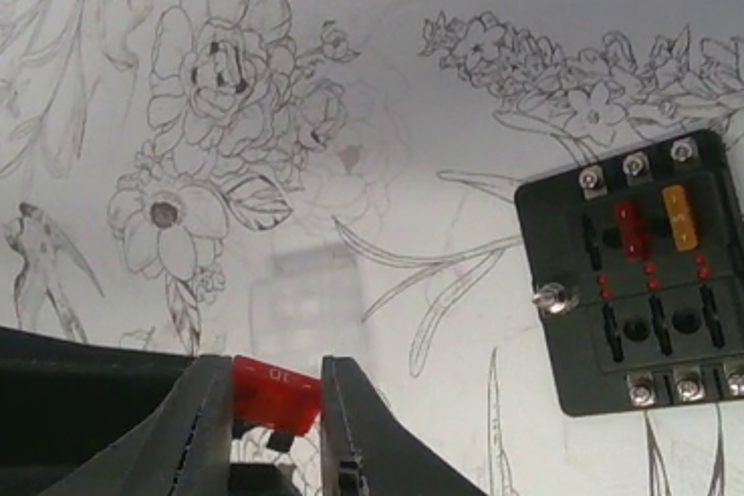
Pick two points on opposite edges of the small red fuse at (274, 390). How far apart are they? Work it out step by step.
Physical size ≈ 1.2 cm
Edges: (264, 428), (281, 368)
Size in the image = √((281 - 264)² + (428 - 368)²) = 62 px
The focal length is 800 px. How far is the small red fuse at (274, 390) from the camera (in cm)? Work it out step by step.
Depth = focal length · physical size / size in the image = 800 · 1.2 / 62 = 15.5 cm
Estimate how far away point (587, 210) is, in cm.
25.7
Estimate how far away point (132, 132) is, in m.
0.446
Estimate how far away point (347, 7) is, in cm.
34.2
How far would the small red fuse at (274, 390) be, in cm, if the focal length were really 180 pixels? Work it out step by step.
Depth = focal length · physical size / size in the image = 180 · 1.2 / 62 = 3.5 cm
